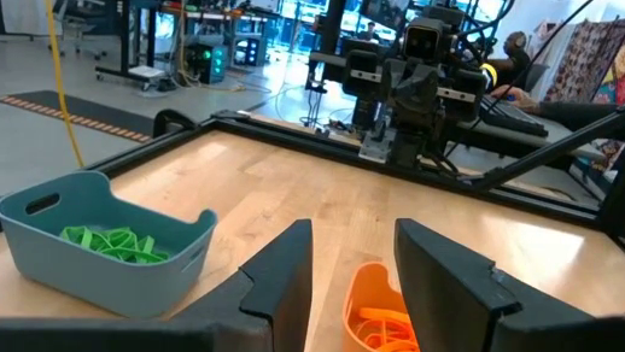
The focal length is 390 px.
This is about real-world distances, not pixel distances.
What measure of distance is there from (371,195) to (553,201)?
0.353 meters

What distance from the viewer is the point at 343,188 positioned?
608 mm

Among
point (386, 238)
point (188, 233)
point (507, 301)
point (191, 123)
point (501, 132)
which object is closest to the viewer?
point (507, 301)

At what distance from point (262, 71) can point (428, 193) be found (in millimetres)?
4270

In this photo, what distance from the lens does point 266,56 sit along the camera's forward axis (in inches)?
180.28

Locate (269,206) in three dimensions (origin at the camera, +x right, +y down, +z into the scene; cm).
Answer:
(-5.5, 3.9, 50.5)

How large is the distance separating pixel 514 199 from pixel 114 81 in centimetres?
430.9

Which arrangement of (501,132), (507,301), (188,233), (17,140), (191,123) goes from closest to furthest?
(507,301) < (188,233) < (191,123) < (501,132) < (17,140)

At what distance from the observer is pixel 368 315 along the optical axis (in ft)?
0.997

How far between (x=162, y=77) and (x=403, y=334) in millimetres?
4373

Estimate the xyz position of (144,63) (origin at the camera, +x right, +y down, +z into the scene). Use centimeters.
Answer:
(-185.7, -124.6, 431.4)

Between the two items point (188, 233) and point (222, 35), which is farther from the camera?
point (222, 35)

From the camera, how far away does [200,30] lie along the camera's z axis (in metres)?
4.408

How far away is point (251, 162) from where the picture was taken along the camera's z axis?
2.084 ft

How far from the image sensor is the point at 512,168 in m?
0.659

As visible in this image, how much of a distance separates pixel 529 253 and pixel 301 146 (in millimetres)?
408

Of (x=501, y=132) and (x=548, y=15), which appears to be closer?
(x=501, y=132)

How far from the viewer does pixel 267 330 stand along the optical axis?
0.181 feet

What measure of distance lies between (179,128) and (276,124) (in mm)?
202

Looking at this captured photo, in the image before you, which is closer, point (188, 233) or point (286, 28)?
point (188, 233)

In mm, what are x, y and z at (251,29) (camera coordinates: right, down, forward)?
(-709, -1708, 4550)

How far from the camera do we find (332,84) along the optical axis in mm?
1158

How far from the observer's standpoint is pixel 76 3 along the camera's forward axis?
4245 mm
